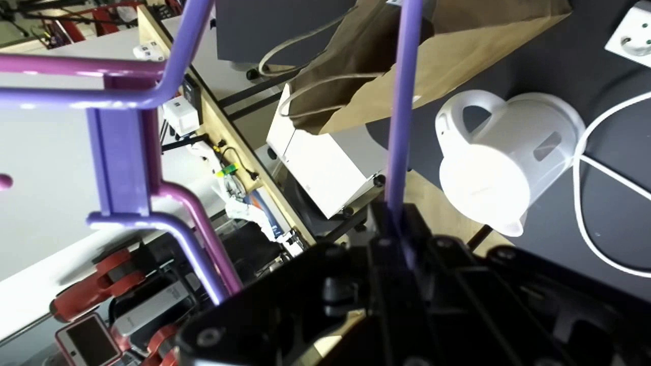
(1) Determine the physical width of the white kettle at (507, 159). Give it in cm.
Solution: 17.4
